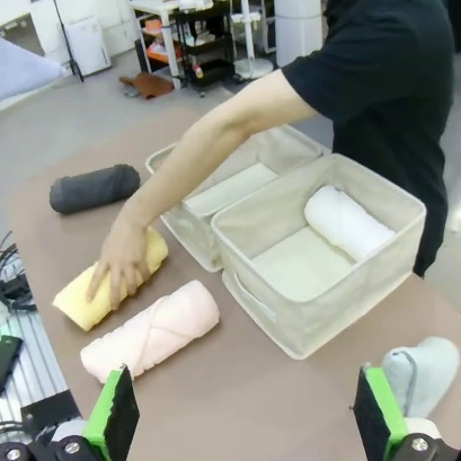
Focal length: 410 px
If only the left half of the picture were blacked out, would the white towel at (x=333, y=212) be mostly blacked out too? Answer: no
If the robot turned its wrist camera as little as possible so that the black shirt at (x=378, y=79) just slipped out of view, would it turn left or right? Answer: left
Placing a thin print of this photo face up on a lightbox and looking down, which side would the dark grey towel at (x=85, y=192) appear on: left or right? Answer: left
